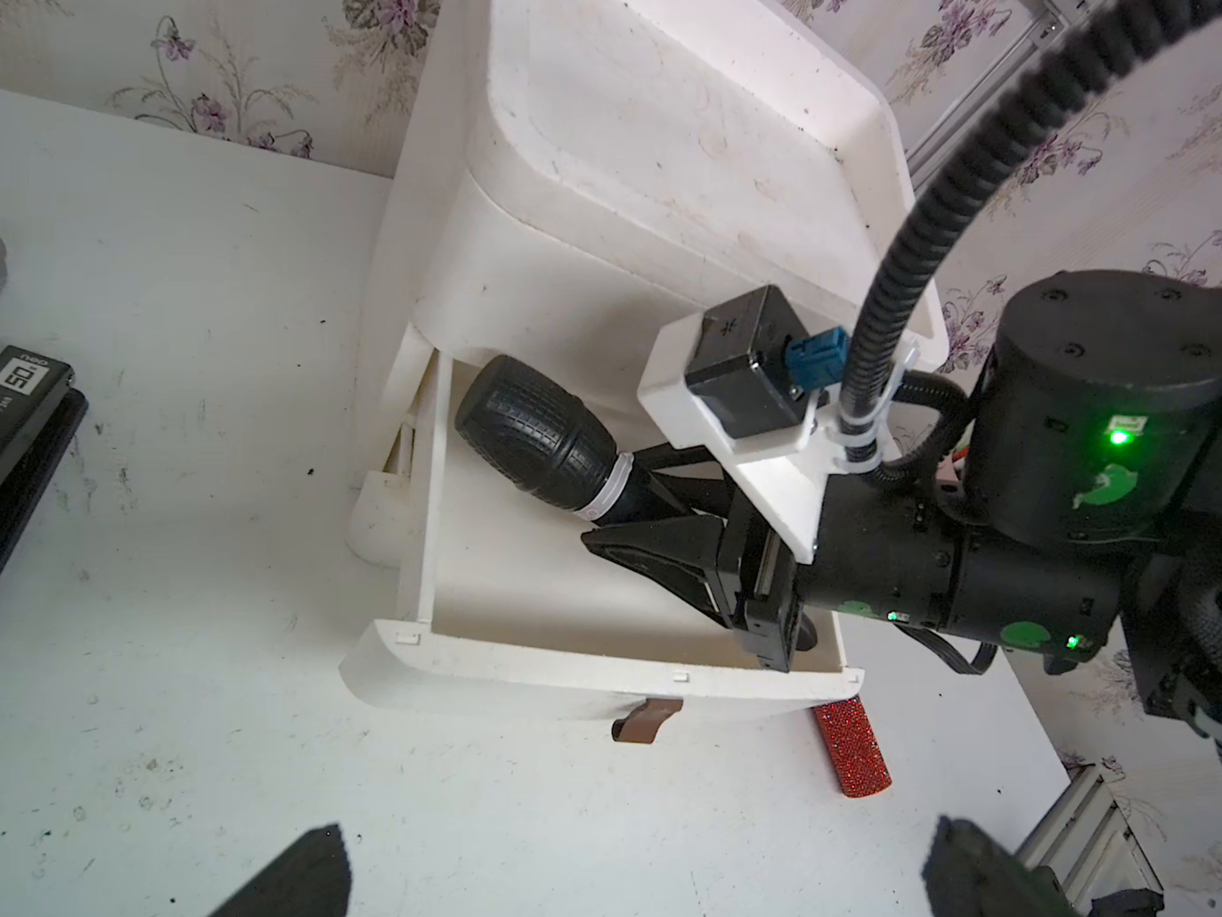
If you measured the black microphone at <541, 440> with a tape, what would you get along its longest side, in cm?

My estimate is 9.0 centimeters.

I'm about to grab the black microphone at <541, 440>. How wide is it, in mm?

Looks like 41 millimeters.

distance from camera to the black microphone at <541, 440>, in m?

About 0.242 meters.

